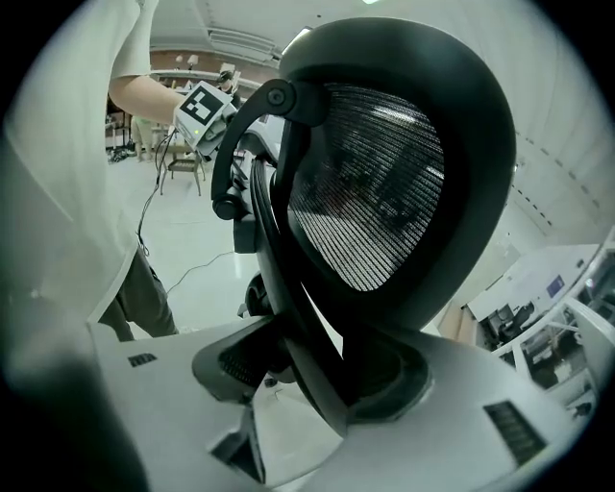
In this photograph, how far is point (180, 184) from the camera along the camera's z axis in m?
1.66

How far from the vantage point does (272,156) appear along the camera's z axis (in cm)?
25.8

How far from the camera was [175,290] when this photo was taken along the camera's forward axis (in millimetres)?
857

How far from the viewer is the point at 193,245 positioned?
118.6cm

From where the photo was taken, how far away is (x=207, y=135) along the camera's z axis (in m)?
0.17

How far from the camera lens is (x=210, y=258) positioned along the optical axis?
1.19 m

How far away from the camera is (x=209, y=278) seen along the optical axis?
41.95 inches
